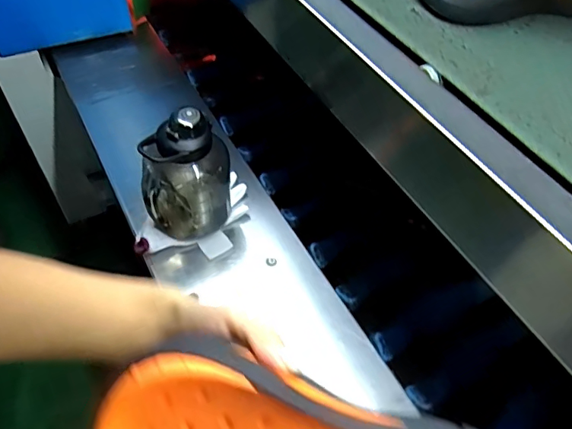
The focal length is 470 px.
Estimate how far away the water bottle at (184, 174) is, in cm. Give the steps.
Edges: (184, 106), (184, 242)
Actual size ≈ 20.7 cm
Size in the image = 242 - 106 = 136 px
Depth = focal length × actual size / size in the image = 470 × 20.7 / 136 = 71.5 cm
